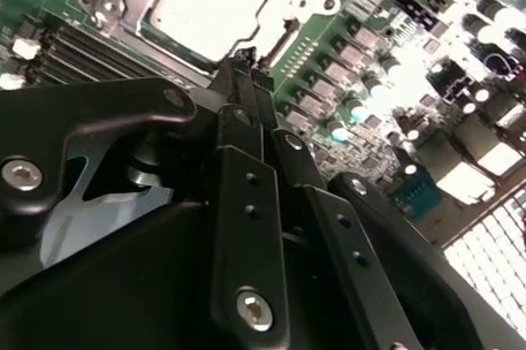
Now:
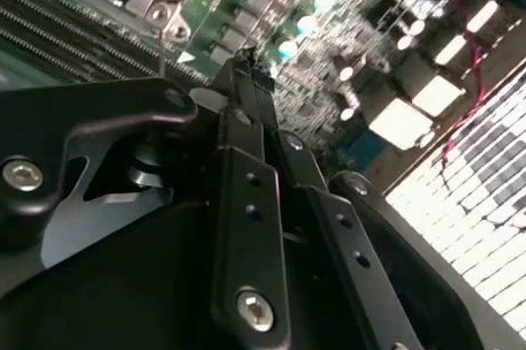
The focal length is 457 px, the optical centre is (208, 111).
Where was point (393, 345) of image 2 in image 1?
on the gripper
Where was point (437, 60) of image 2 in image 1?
[496, 122]
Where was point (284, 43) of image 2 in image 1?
[357, 107]
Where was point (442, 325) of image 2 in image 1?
on the gripper
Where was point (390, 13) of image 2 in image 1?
[458, 82]
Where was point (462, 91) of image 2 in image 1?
[521, 154]
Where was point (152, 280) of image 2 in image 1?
on the gripper
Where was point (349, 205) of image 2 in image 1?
on the gripper
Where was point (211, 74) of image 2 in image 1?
hidden
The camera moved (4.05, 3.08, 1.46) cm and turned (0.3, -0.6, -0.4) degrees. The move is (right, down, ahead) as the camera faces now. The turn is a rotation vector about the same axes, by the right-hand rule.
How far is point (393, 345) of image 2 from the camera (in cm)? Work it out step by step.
In image 1: it moves with the camera, so can't triangulate
Depth ≈ 6.5 cm
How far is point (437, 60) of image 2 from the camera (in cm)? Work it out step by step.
In image 1: (496, 122)
Lens distortion: small
Without the rotation = (496, 122) rotated by (-0.3, 0.6, 0.4) degrees = (503, 127)
Parallax in y = 127 − 60 = 67 px
Pixels from centre = 127 − 111 = 16 px
Depth = (focal length × move down − pixels from centre × move ahead) ÷ parallax = (457 × 3.08 − 16 × 1.46) ÷ 67 = (1407.56 − 23.36) ÷ 67 = 1384.2 ÷ 67 = 20.7 cm
